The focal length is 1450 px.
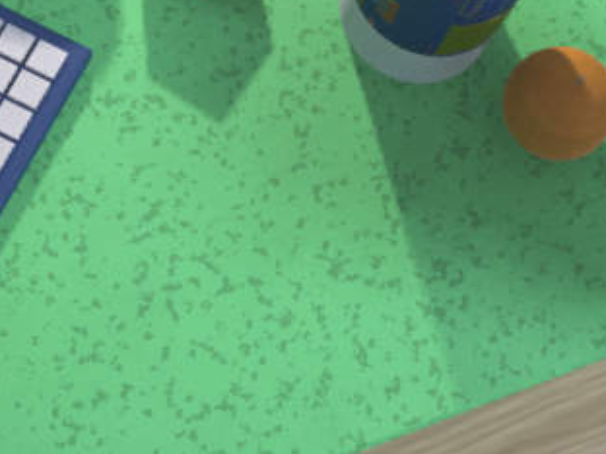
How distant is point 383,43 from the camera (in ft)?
2.518

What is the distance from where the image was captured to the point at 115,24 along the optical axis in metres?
0.785

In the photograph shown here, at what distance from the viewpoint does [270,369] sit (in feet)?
2.454

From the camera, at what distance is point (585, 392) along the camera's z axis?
1.473m

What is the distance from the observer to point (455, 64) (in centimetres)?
78.3
